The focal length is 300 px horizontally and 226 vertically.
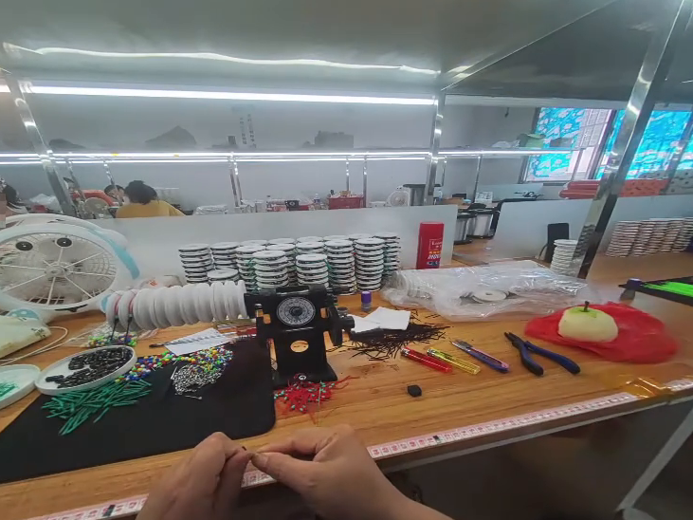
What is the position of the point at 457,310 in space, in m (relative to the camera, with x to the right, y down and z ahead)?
(0.209, 0.129, 0.572)

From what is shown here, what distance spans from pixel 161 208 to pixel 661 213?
2.680 m

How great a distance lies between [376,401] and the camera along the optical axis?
1.210 ft

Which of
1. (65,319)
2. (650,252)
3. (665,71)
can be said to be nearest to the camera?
(665,71)

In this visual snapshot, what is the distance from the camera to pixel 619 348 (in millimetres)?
476

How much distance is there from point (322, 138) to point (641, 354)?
3011 mm

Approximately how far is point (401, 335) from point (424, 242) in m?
0.422

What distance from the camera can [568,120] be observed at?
413.8 cm

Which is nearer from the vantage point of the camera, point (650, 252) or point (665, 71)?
point (665, 71)

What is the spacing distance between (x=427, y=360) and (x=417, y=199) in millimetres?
1076

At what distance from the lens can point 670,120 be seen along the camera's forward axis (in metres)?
3.199

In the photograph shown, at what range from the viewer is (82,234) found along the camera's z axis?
1.921ft

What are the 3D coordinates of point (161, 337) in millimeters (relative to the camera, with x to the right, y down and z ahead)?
(-347, 194, 536)

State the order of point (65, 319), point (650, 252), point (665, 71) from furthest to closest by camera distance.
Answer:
point (650, 252), point (65, 319), point (665, 71)

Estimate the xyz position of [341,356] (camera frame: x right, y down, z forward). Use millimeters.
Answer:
(-9, 208, 473)

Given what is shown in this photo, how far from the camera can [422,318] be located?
60.9 centimetres

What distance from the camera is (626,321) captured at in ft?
1.753

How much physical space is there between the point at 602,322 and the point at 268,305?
52.7 cm

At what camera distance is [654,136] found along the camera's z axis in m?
3.298

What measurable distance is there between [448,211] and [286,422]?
798 mm

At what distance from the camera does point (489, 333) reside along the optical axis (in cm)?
54.2
